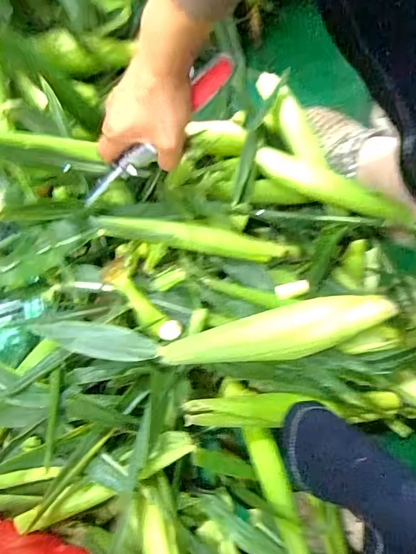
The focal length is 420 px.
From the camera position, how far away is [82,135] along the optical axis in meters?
0.511

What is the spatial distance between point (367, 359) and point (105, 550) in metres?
0.304

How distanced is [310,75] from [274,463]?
60.9cm

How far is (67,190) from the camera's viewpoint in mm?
464

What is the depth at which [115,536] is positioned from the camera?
0.374 meters

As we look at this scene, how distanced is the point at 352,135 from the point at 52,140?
13.44 inches

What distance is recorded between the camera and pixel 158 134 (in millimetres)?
376

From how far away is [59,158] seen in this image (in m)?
0.431

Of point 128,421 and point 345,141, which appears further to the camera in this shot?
point 345,141

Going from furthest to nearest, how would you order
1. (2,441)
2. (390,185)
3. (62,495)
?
1. (390,185)
2. (2,441)
3. (62,495)

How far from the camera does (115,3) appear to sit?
1.818 ft

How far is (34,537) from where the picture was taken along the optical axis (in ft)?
1.182

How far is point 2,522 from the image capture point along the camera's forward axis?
1.253 ft

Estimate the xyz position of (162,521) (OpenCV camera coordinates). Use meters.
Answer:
(-0.041, 0.217, 0.358)

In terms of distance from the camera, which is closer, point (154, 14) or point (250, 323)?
point (154, 14)

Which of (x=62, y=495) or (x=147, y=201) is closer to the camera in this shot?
(x=62, y=495)

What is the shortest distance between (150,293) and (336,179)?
243 mm

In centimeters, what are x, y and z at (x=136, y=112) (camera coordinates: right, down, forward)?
(-6.1, -13.9, 37.0)

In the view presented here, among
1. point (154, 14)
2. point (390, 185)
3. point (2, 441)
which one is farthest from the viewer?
point (390, 185)

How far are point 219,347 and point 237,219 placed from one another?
170 millimetres

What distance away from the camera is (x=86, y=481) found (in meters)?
0.369

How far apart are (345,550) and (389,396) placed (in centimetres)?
15.7

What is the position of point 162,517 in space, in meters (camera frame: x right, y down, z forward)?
(-0.041, 0.216, 0.361)
